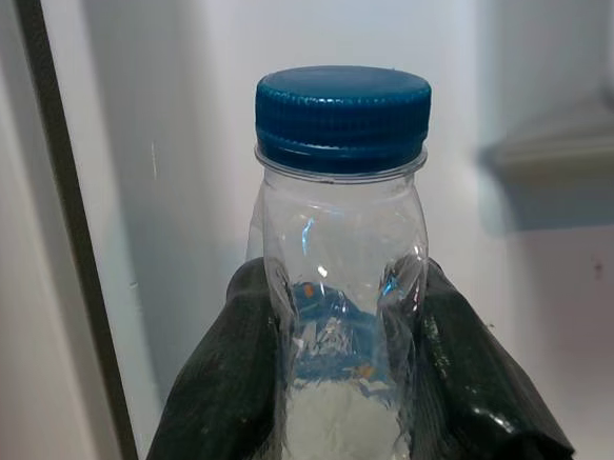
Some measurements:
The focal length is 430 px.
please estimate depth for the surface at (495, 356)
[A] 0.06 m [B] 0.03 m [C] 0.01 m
[A]
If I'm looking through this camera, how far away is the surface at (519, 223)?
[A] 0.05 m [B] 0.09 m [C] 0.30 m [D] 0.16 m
[D]
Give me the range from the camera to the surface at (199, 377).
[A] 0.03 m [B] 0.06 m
[B]
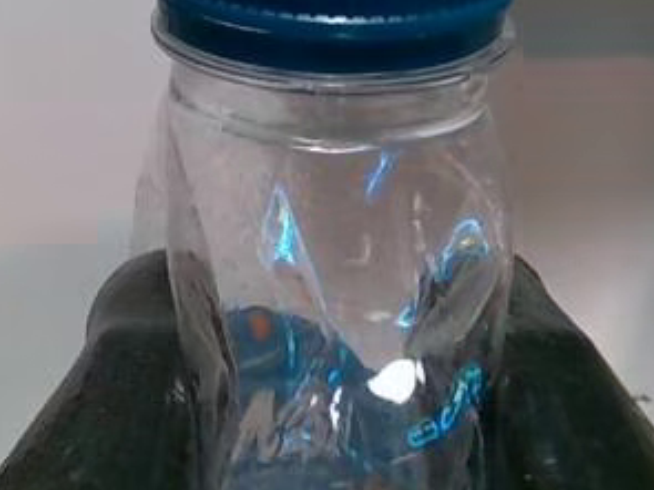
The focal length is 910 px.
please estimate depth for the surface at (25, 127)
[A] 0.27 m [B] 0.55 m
[A]
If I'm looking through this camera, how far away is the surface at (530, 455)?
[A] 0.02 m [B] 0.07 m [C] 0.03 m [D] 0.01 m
[B]
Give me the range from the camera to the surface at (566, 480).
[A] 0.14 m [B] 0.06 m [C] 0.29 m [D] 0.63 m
[B]
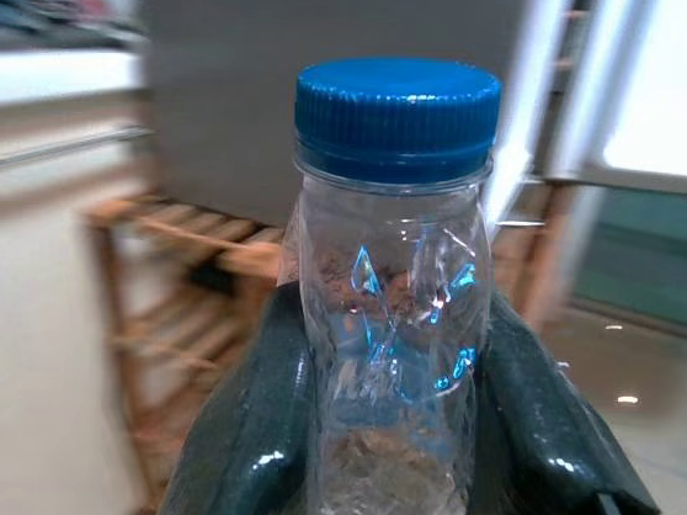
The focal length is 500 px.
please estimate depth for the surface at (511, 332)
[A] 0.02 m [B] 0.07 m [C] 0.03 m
[B]
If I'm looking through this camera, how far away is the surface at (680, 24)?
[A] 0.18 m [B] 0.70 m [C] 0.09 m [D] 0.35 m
[B]
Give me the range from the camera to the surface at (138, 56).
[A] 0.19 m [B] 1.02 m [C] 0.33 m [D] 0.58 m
[D]
